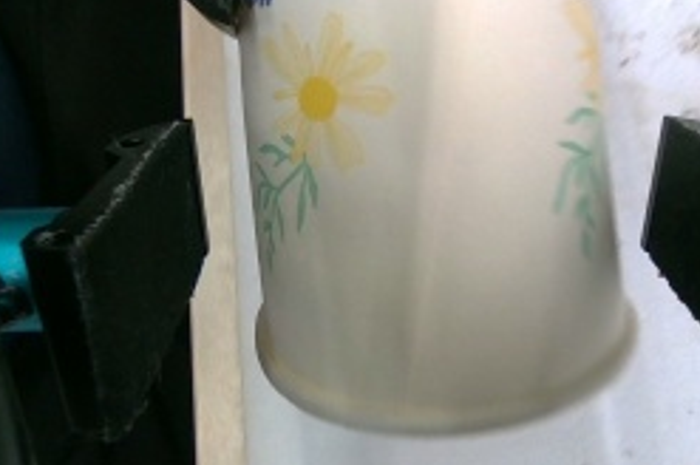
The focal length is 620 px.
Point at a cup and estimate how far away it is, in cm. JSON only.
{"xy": [446, 324], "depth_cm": 9.6}
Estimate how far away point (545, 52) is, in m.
0.099
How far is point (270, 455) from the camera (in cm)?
17.7
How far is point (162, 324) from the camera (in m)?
0.088
